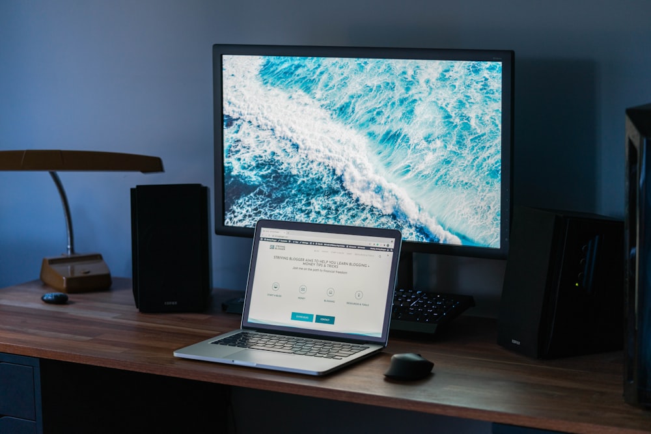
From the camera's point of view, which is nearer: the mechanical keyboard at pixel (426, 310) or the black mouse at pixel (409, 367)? the black mouse
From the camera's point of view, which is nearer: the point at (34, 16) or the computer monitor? the computer monitor
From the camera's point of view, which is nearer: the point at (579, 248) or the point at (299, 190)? the point at (579, 248)
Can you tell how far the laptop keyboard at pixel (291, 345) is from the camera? 1.80 m
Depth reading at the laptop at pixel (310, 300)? 1.87 m
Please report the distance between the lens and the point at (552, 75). 2.02 m
